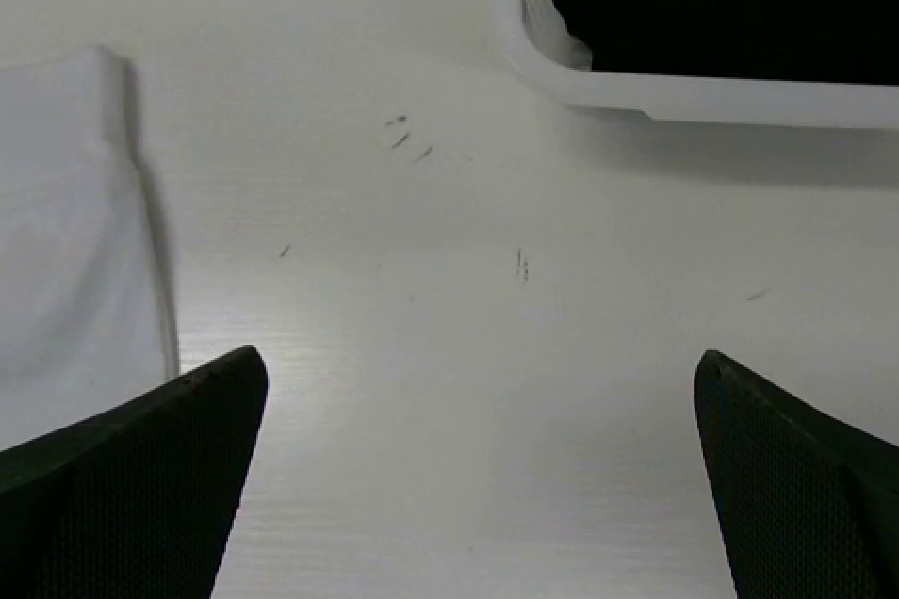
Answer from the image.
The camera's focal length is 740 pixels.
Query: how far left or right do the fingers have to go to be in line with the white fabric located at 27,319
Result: About 22.6 cm left, I think.
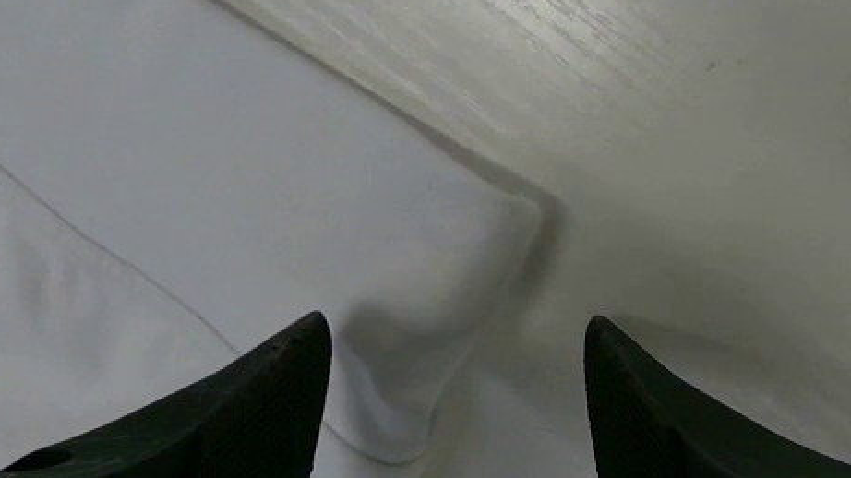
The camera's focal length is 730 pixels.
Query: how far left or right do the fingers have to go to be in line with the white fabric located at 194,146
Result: About 6.2 cm left, I think.
